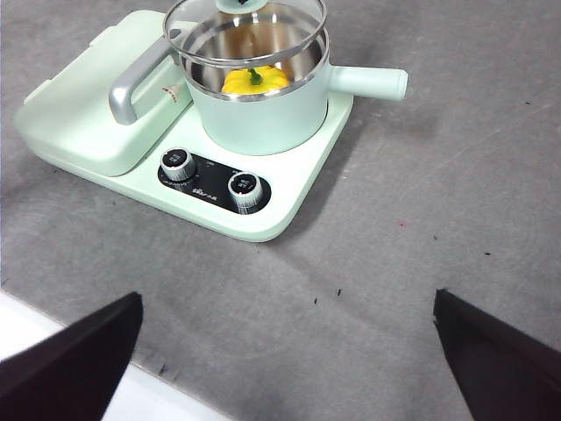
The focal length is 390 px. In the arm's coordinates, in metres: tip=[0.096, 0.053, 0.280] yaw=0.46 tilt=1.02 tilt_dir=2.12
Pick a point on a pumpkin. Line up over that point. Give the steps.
Pumpkin: pixel (255, 81)
Where the gripper would land: below the image
Gap right in the image ≈ -0.053 m
Gap up in the image ≈ 0.296 m
Image right, in the arm's axes = (cos(yaw), sin(yaw)) = (cos(0.46), sin(0.46)) = (0.896, 0.444)
Image up, in the arm's axes = (-sin(yaw), cos(yaw)) = (-0.444, 0.896)
Move = gap right * image right + gap up * image up = -0.053 * (0.896, 0.444) + 0.296 * (-0.444, 0.896) = (-0.179, 0.242) m
New position = tip + move = (0.096, 0.053) + (-0.179, 0.242) = (-0.083, 0.295) m
Distance to move = sqrt((-0.179)^2 + 0.242^2) = 0.301 m
Lined up before moving (within 0.02 m)? 0.301 >= 0.02, so no
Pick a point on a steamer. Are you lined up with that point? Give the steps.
Steamer: pixel (259, 105)
Where the gripper would land: below the image
Gap right in the image ≈ -0.048 m
Gap up in the image ≈ 0.261 m
Image right, in the arm's axes = (cos(yaw), sin(yaw)) = (cos(0.46), sin(0.46)) = (0.896, 0.444)
Image up, in the arm's axes = (-sin(yaw), cos(yaw)) = (-0.444, 0.896)
Move = gap right * image right + gap up * image up = -0.048 * (0.896, 0.444) + 0.261 * (-0.444, 0.896) = (-0.159, 0.213) m
New position = tip + move = (0.096, 0.053) + (-0.159, 0.213) = (-0.063, 0.266) m
Distance to move = sqrt((-0.159)^2 + 0.213^2) = 0.266 m
Lined up (within 0.02 m)? 0.266 >= 0.02, so no
